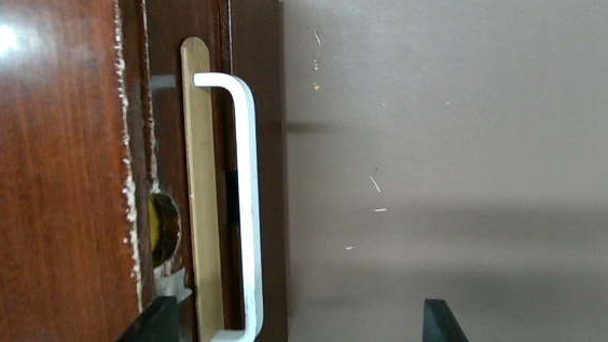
As shown by the wrist cam, the gripper reaches the handle at pixel column 244, row 211 in aim by moving up.
Depth-wise, along the approach, the handle at pixel column 244, row 211 lies in front of the fingers by 7cm.
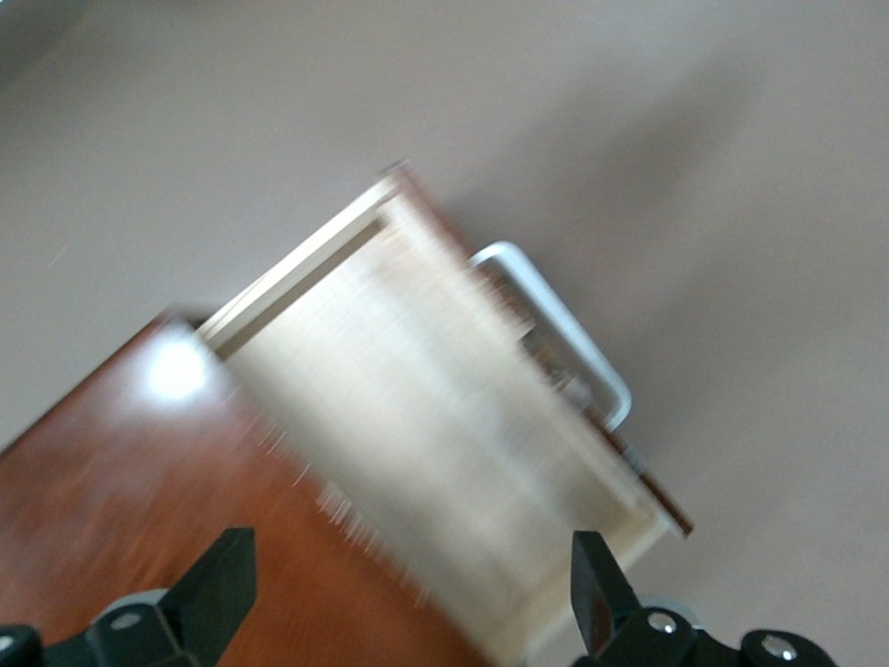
Depth-wise, along the approach, the drawer at pixel column 446, row 418 lies in front of the fingers by 25cm.
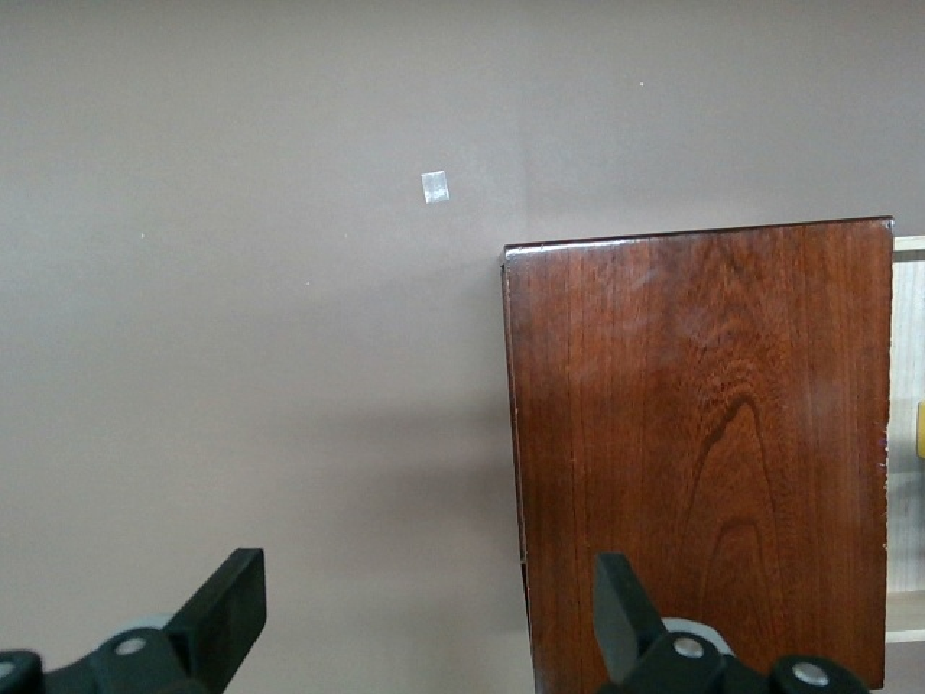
Depth-wise, along the approach, the wooden box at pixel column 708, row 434 lies in front of the fingers by 22cm.
